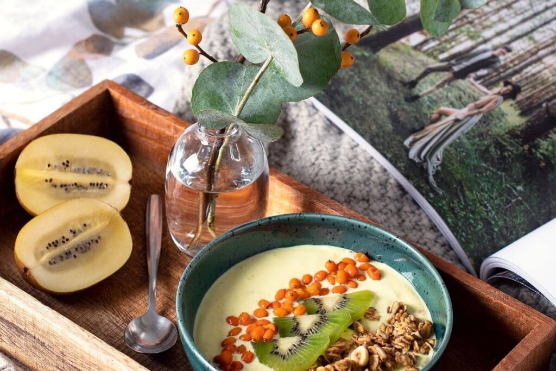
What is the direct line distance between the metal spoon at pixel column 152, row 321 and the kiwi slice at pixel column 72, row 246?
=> Around 0.069 meters
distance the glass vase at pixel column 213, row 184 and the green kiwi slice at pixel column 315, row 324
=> Around 0.106 meters
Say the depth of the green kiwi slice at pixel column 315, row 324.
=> Around 0.591 meters
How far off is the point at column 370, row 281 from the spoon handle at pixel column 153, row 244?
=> Around 0.145 meters
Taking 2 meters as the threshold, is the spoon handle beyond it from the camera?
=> No
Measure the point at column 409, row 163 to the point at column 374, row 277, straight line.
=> Around 0.169 meters
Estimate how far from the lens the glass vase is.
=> Around 0.637 meters
